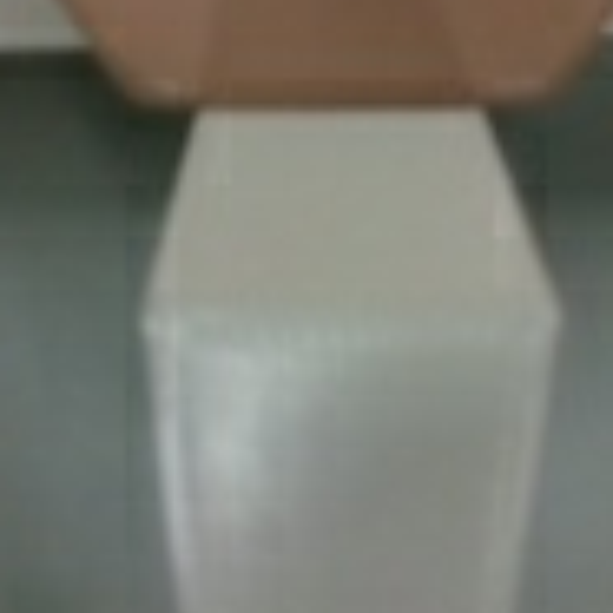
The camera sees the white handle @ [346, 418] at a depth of 4.8cm.
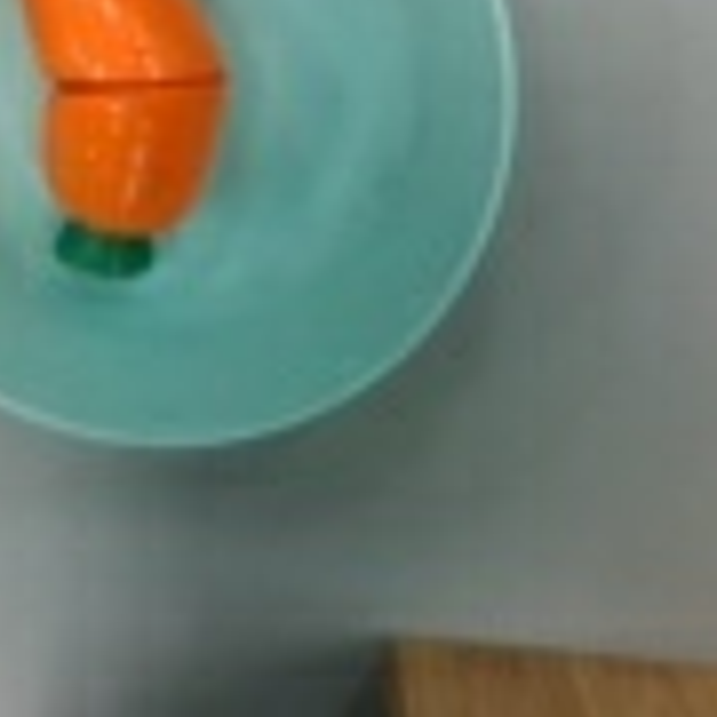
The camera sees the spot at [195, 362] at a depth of 26.3cm.
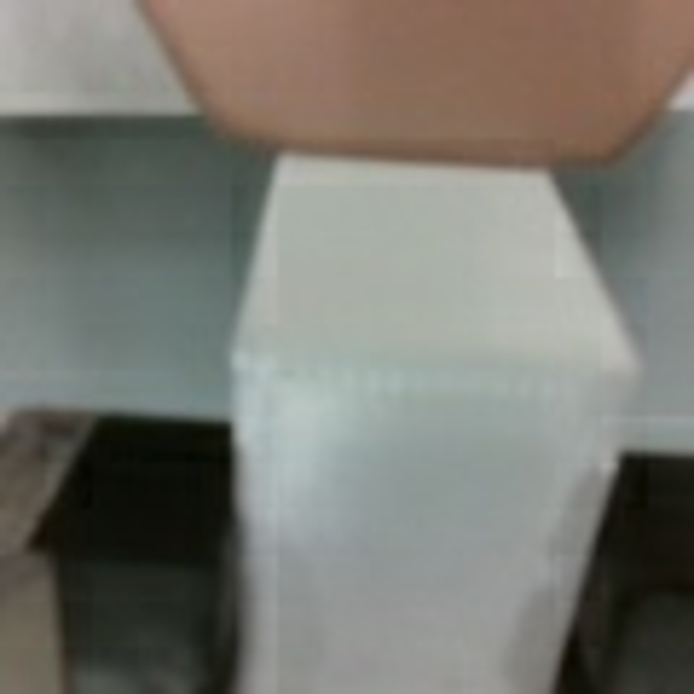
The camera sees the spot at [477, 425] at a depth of 5.1cm.
